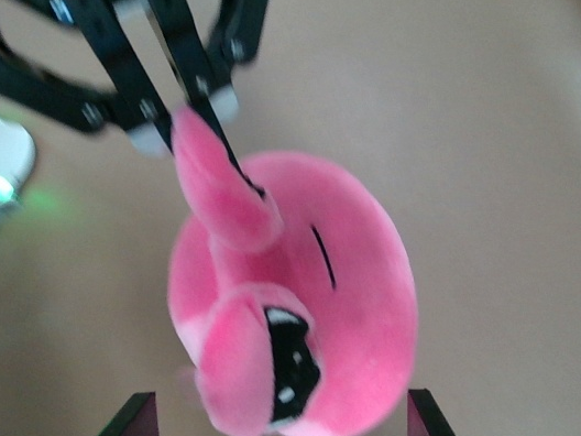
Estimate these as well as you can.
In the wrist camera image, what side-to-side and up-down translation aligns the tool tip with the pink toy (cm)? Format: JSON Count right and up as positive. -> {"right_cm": 0.3, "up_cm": 3.2}
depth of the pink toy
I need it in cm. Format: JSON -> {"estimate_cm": 19.7}
